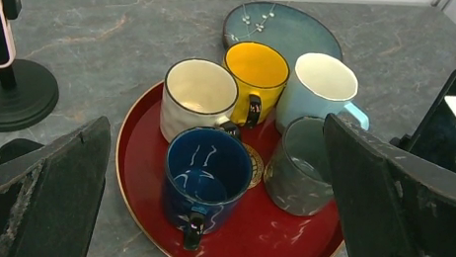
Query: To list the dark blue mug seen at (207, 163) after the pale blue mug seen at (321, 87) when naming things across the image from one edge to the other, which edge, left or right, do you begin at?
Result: right
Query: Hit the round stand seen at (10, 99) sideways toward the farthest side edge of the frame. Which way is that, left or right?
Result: right
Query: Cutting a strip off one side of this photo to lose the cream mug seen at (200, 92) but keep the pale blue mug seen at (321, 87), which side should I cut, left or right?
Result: left
